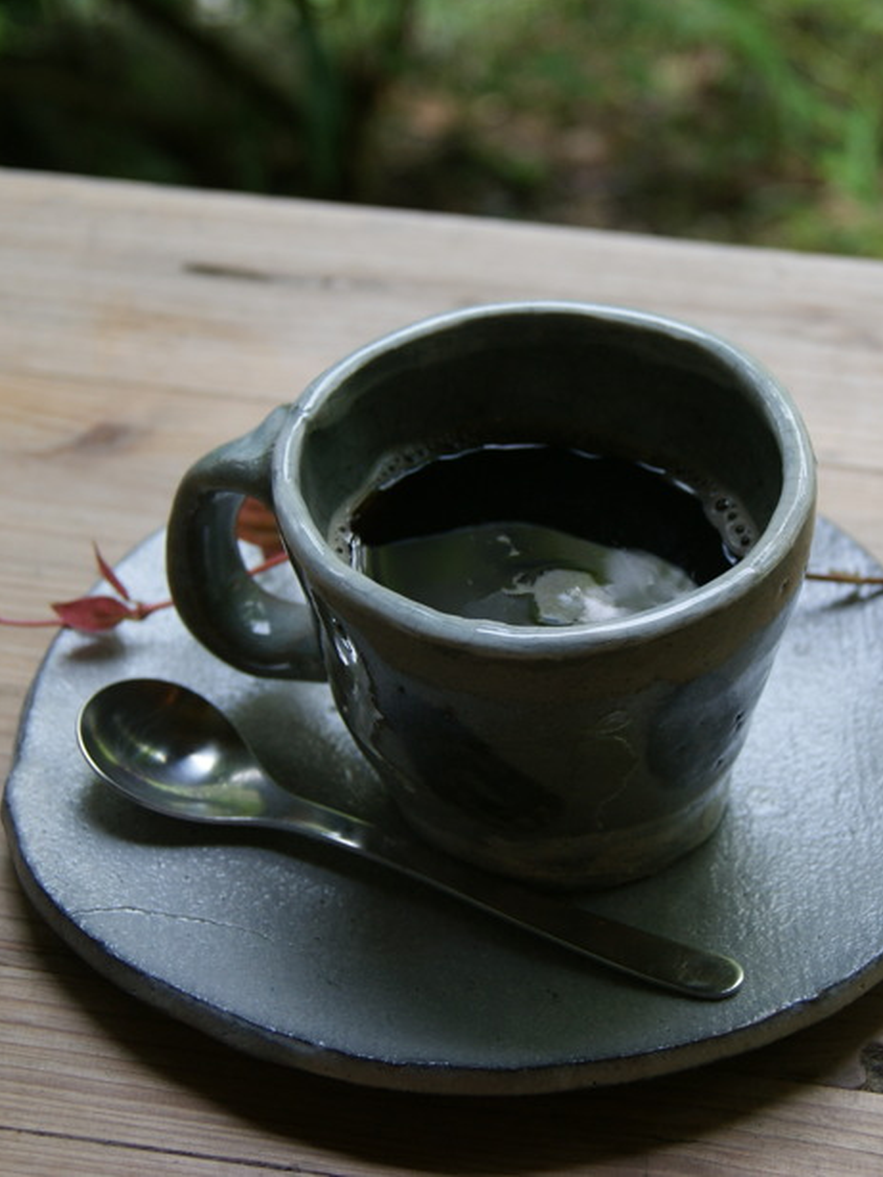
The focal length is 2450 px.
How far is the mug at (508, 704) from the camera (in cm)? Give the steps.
Edges: (165, 570), (806, 570)
Actual span: about 12.3 cm
Apparent span = 806 - 165 = 641 px
Distance from the camera = focal length * actual span / apparent span = 2450 * 12.3 / 641 = 47.0 cm
